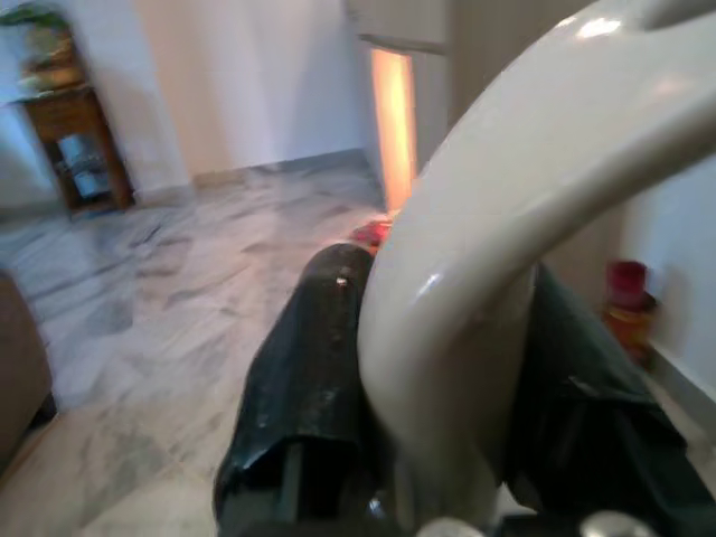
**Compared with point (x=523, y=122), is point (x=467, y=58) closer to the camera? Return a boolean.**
False

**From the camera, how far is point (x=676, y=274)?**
36.3 inches

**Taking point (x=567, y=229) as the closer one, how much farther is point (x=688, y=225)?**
32.0 inches

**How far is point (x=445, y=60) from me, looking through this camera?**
34.5 inches

